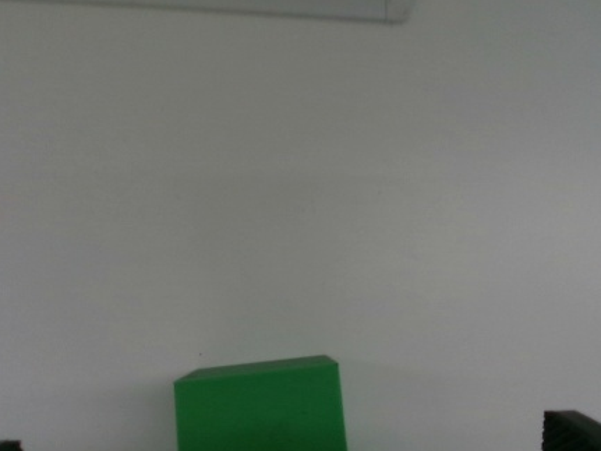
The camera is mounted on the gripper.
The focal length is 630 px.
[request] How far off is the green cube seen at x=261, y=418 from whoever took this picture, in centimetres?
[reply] 20.0 cm
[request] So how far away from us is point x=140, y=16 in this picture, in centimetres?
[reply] 25.0 cm
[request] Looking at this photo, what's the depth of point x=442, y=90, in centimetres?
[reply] 24.6 cm
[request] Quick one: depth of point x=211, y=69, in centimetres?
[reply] 24.8 cm
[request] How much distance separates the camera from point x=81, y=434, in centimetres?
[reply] 23.8 cm
